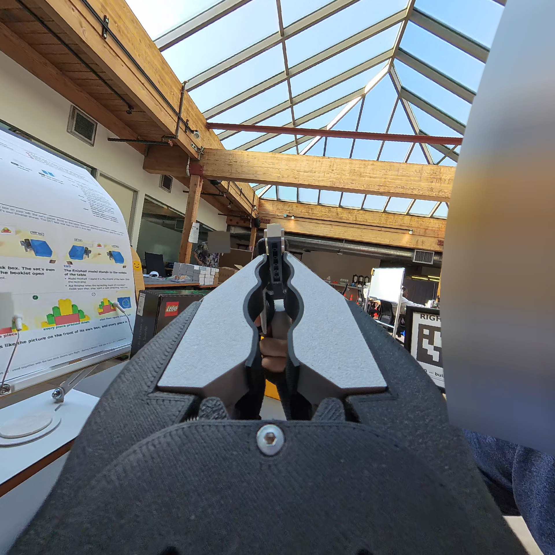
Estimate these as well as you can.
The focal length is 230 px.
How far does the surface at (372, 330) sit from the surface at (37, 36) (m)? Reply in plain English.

My estimate is 5.01 m.

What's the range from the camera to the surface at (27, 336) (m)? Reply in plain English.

I'd estimate 0.32 m.

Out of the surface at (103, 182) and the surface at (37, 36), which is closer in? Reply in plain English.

The surface at (37, 36) sits closer.

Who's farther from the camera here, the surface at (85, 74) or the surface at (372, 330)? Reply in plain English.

The surface at (85, 74) is more distant.

